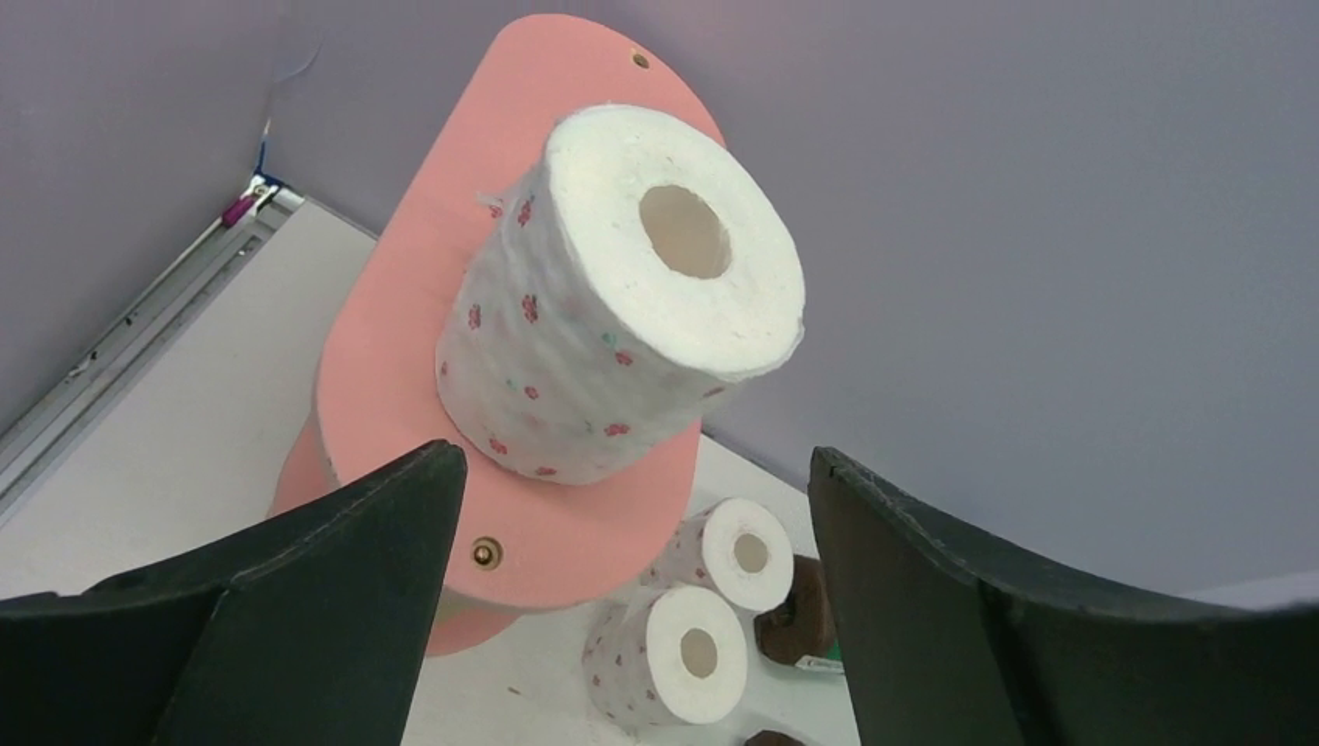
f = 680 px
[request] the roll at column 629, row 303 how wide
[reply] Close to 10.1 centimetres.
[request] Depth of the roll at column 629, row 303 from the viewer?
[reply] Approximately 19.9 centimetres.
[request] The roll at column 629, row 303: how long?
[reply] 15.0 centimetres or so.
